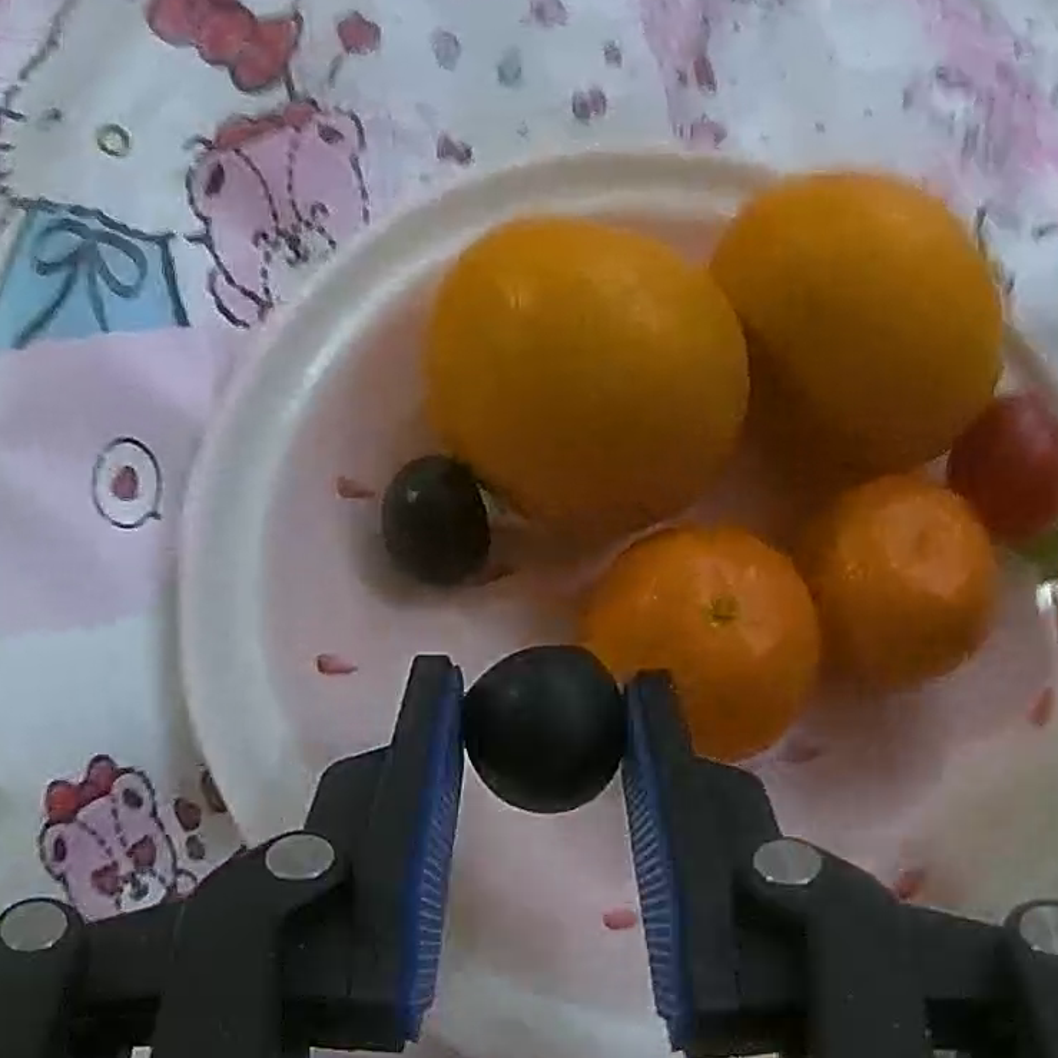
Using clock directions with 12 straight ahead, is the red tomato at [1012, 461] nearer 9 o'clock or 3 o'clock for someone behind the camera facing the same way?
3 o'clock
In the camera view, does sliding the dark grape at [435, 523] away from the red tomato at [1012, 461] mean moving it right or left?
left
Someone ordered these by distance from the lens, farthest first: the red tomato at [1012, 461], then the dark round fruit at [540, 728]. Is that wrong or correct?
correct
